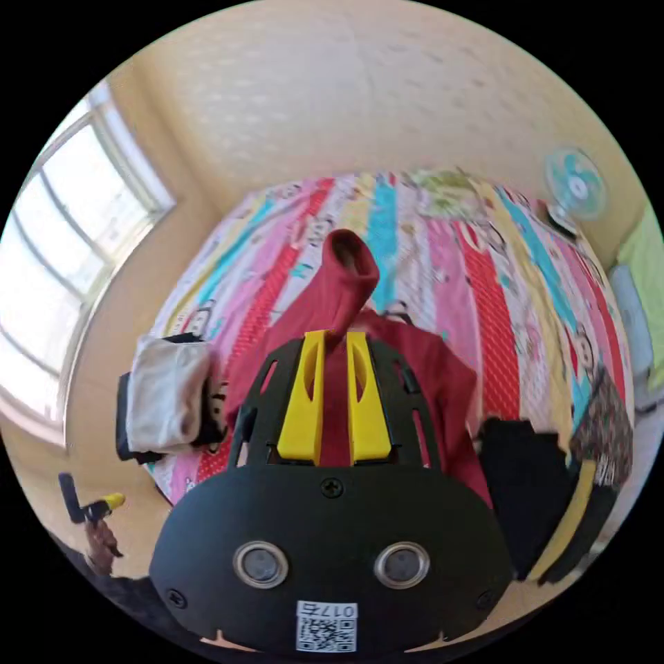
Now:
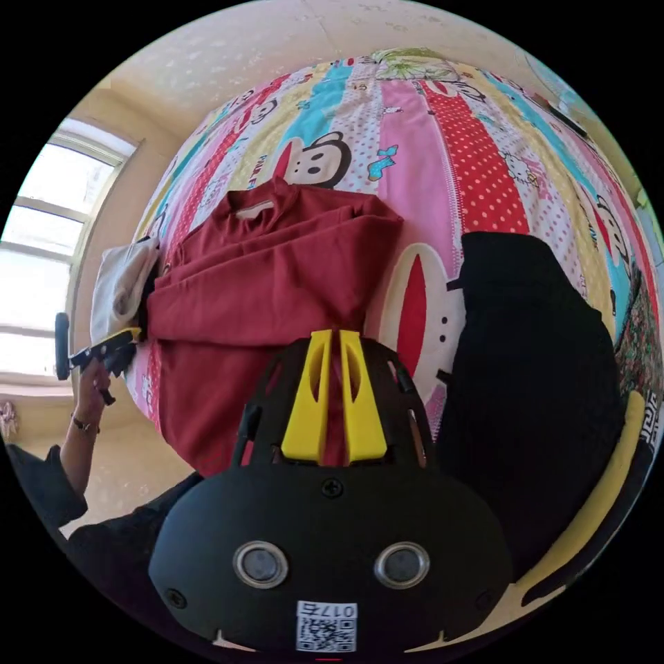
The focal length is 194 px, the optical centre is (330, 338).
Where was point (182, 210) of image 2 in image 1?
[241, 322]
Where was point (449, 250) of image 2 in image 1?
[475, 421]
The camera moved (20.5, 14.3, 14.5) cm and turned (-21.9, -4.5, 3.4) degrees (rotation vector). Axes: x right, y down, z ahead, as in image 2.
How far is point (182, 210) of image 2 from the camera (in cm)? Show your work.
In image 1: (241, 322)
Lens distortion: too large to triangulate
Depth ≈ 42.9 cm
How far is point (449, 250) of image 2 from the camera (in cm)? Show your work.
In image 1: (475, 421)
Lens distortion: too large to triangulate
Depth ≈ 20.9 cm
